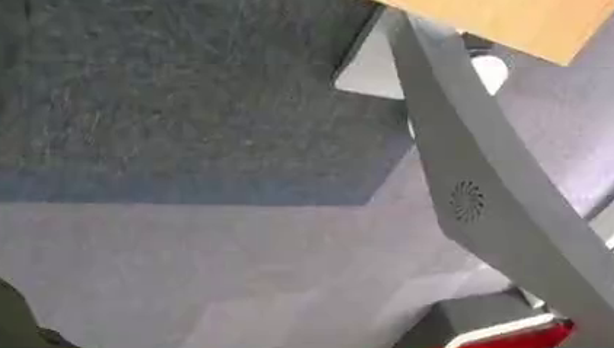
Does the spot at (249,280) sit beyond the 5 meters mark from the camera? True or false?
False.
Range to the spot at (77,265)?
1.81 meters.
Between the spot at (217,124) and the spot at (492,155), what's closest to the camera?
The spot at (492,155).
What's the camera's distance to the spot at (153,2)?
1.27 meters.
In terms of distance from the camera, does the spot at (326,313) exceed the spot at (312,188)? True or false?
True.
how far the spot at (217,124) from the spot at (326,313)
1.38 meters.
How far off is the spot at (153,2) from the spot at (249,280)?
1.18 meters.
